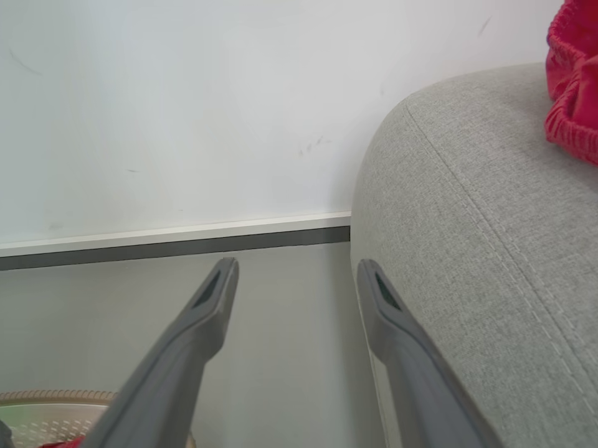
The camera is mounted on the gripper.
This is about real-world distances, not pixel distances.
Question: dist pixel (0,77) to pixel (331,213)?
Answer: A straight line from pixel (0,77) to pixel (331,213) would be 51.1 centimetres long.

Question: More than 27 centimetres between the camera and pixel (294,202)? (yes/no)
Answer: yes

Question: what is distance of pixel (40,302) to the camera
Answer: The z-distance from the camera to pixel (40,302) is 53.3 centimetres.

